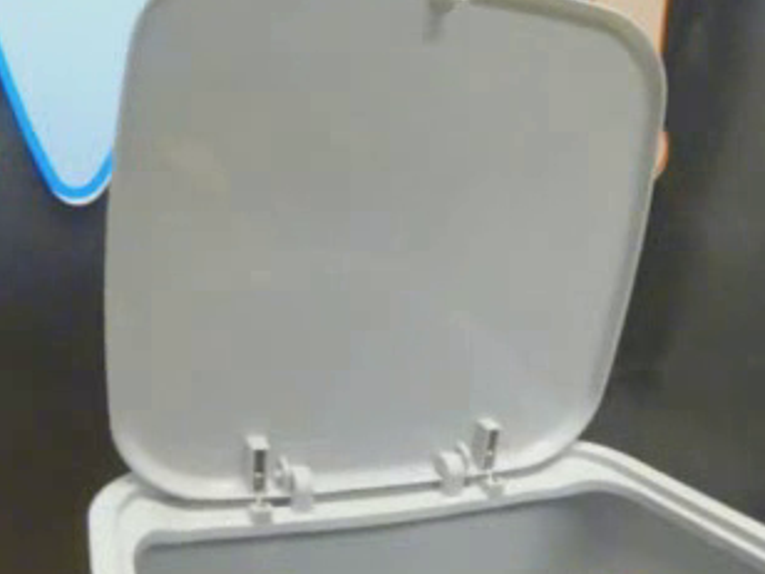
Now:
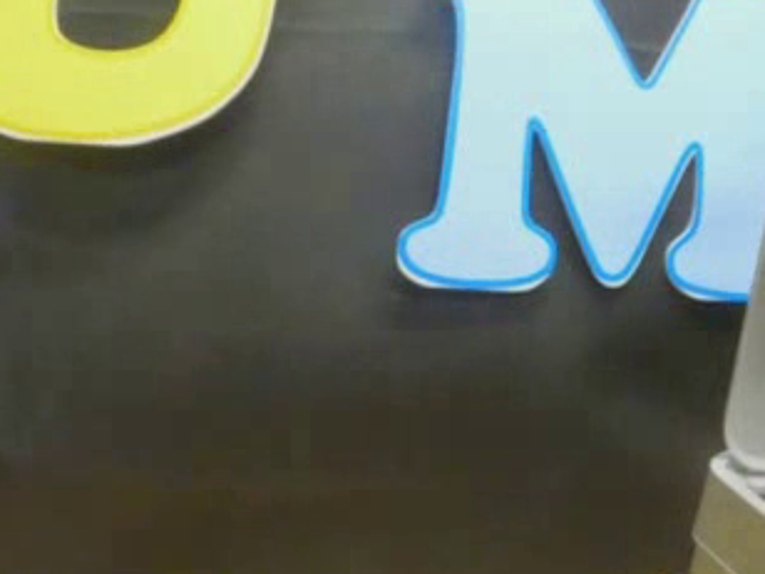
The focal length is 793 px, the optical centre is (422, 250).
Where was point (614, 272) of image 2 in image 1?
[79, 182]
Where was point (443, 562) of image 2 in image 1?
out of view
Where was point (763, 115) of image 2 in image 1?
out of view
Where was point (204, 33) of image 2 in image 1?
out of view
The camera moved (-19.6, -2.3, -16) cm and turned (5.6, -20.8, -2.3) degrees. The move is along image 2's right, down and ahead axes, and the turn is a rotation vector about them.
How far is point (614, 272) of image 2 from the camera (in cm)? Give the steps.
Match in image 1: (79, 182)
Lens distortion: too large to triangulate
Depth by eye ~ 65.8 cm
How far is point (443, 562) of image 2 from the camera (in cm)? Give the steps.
Match in image 1: out of view, so can't triangulate
Depth by eye ~ 65.2 cm
